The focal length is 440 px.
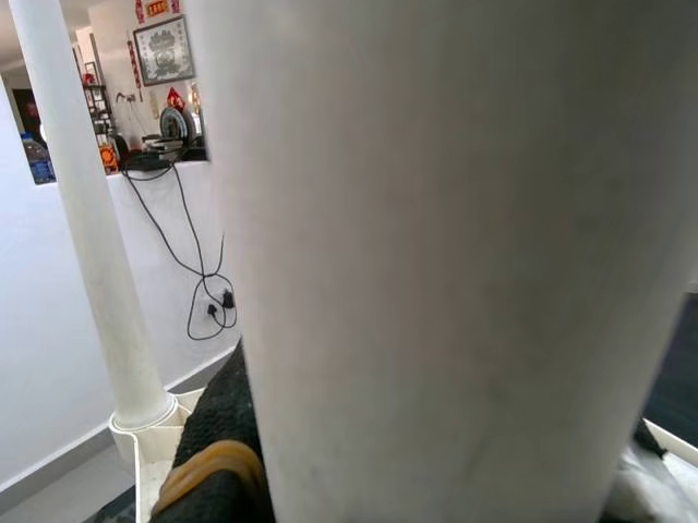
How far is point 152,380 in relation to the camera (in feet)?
1.337

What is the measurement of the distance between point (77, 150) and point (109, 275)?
0.339 ft

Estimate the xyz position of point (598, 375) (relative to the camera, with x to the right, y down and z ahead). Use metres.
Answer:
(0.031, 0.015, 0.053)

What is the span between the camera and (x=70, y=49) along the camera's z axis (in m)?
0.329

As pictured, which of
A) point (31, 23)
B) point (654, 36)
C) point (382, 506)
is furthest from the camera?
point (31, 23)

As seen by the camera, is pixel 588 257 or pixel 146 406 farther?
pixel 146 406

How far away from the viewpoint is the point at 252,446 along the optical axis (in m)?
0.067

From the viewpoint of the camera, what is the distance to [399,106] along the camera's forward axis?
0.044 metres

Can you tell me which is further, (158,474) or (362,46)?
(158,474)

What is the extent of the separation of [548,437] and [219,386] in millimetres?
52

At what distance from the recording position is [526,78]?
4.1 centimetres

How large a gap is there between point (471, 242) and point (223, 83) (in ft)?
0.109

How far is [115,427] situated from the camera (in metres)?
0.400

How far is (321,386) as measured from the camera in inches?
2.26

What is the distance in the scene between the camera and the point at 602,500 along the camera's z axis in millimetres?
63

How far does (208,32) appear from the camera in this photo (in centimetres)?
4.8

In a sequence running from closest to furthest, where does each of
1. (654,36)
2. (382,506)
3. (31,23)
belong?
(654,36)
(382,506)
(31,23)

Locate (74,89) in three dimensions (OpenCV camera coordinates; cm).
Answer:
(-20.8, -12.5, 32.9)

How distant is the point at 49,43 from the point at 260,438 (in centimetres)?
36.7

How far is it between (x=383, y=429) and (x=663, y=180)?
4.3 centimetres

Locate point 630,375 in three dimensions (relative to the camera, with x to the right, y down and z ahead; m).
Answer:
(0.036, 0.016, 0.056)

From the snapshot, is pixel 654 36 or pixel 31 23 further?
pixel 31 23

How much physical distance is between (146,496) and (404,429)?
34.7cm
